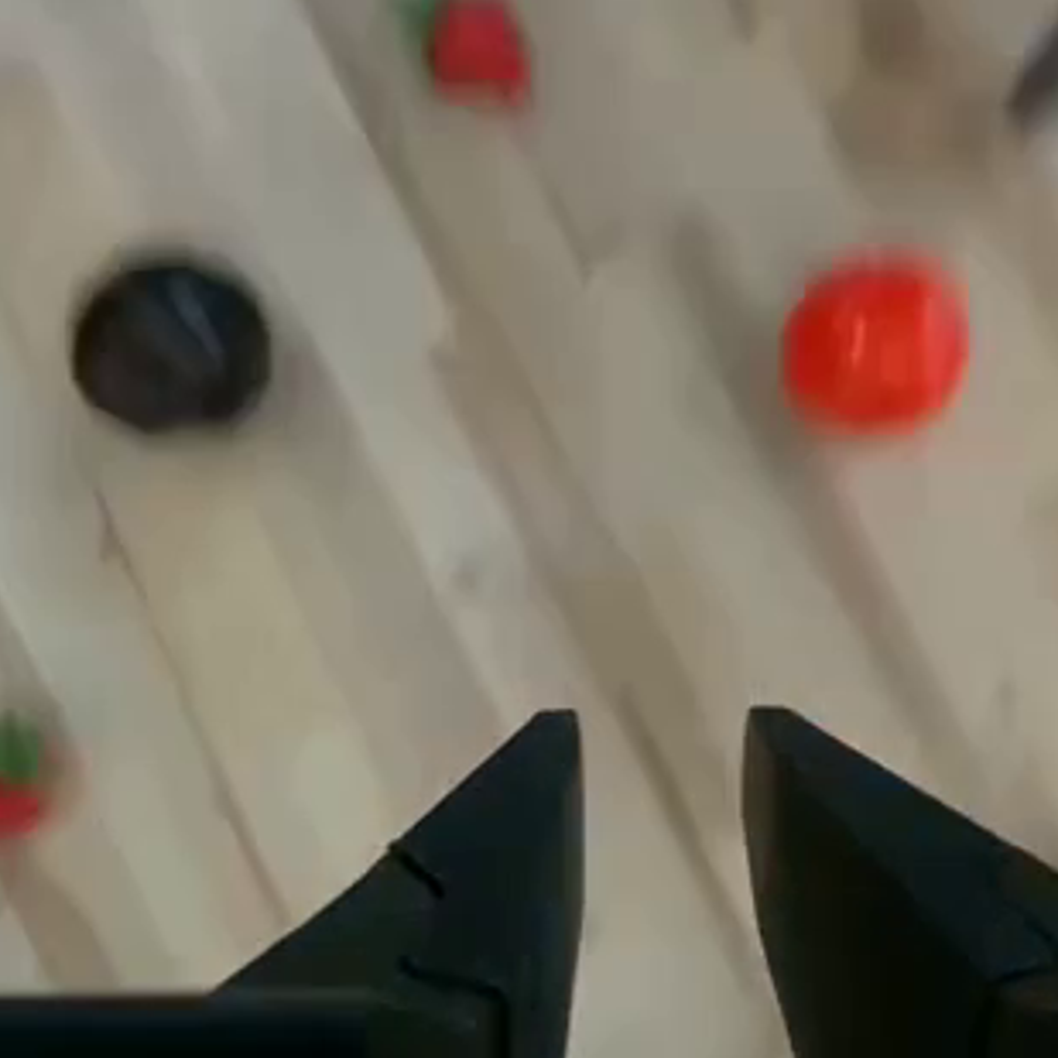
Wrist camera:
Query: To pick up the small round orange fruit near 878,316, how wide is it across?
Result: 5.1 cm
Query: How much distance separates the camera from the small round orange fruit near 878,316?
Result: 31.6 cm
